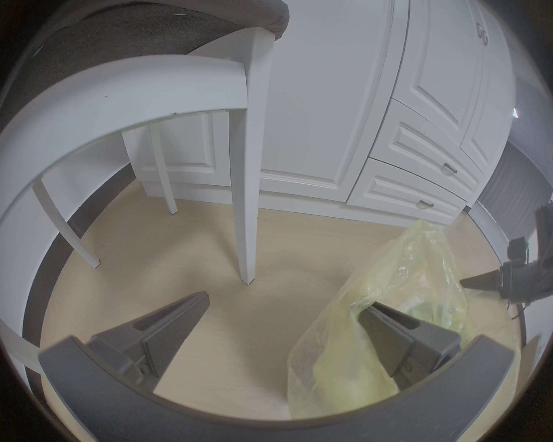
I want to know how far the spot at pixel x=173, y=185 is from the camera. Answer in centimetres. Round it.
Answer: 47 centimetres
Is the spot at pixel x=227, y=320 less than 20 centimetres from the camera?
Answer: nope
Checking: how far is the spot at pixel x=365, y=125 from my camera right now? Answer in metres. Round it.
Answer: 0.32 metres
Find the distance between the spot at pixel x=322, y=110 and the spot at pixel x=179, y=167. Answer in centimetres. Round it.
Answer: 45 centimetres
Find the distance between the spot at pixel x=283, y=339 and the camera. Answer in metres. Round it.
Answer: 0.26 metres
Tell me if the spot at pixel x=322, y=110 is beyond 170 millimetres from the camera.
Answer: yep
